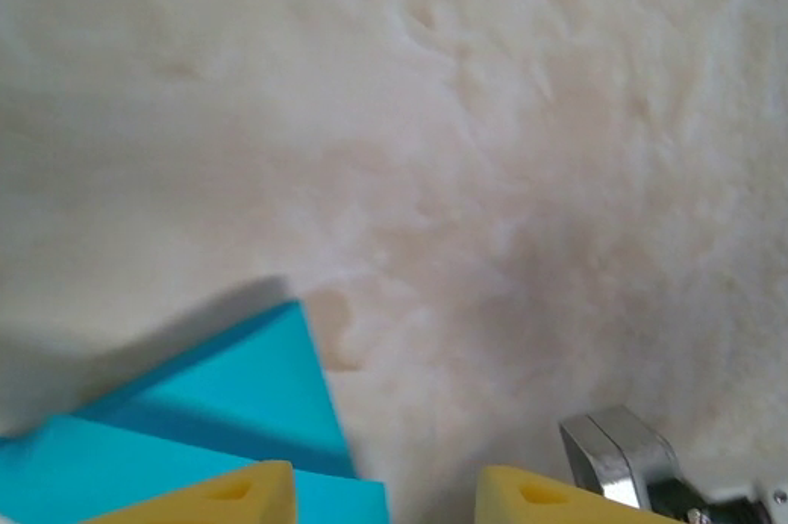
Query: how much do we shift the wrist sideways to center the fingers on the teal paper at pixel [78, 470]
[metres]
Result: left by 0.064 meters
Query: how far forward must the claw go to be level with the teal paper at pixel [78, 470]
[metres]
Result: 0.023 meters
